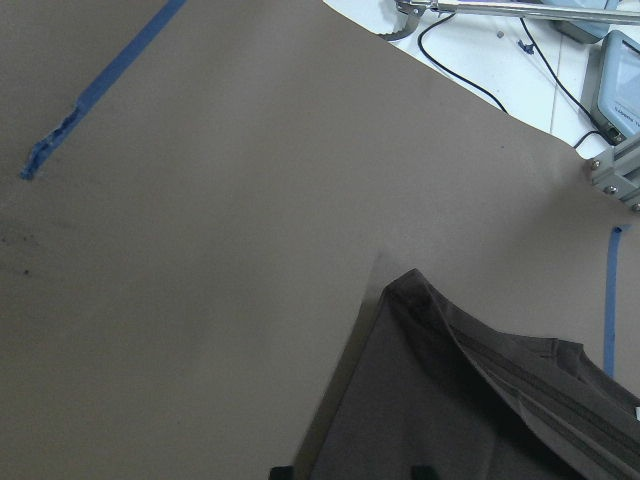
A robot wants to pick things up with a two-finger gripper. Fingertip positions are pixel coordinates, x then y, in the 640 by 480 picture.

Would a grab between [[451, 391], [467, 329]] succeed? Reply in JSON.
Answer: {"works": true}

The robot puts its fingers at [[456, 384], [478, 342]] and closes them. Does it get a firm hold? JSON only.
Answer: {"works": true}

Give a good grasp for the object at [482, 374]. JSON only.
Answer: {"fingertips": [[451, 389], [485, 338]]}

